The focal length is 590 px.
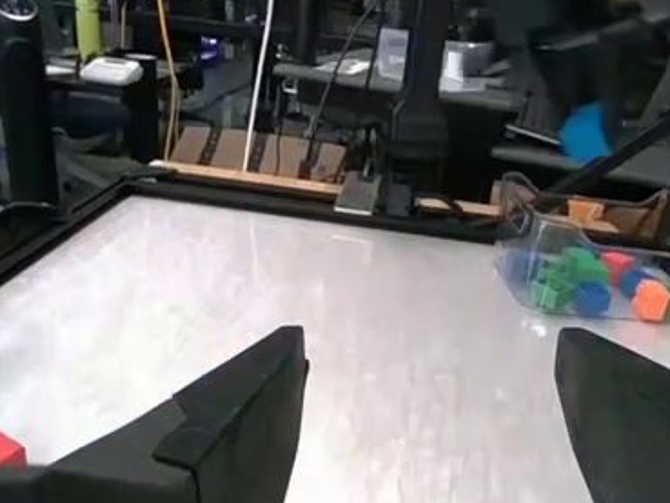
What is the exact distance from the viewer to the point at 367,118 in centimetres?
104.2

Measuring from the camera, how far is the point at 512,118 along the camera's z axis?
1.024 m

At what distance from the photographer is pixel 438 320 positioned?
57.1cm

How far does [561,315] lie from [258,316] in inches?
12.37

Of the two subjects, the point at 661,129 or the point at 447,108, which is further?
the point at 447,108

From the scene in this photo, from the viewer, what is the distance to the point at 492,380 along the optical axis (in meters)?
0.489

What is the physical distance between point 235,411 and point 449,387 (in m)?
0.424

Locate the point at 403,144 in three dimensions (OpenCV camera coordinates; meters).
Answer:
(0.087, -0.134, 0.737)

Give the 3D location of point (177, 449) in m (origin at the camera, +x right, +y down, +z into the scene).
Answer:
(-0.017, 0.021, 0.064)

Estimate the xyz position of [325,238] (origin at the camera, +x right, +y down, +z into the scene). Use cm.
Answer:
(-1.0, -1.5, 72.5)

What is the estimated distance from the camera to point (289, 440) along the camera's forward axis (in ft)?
0.314

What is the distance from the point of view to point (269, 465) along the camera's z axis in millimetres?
85

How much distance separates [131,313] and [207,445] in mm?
494

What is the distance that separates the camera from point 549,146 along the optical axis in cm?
102.9

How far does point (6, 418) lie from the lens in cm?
39.5

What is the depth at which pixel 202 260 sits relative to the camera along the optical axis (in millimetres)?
637

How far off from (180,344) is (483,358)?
0.860ft

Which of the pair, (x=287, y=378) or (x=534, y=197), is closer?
(x=287, y=378)

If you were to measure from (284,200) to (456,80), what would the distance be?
45.5cm

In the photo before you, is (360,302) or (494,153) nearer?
(360,302)

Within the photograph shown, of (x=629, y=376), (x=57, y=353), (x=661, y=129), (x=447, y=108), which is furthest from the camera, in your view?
(x=447, y=108)

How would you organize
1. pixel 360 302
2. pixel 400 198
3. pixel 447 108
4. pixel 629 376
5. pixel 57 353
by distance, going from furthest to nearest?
pixel 447 108, pixel 400 198, pixel 360 302, pixel 57 353, pixel 629 376

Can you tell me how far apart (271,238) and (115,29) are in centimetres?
183.9
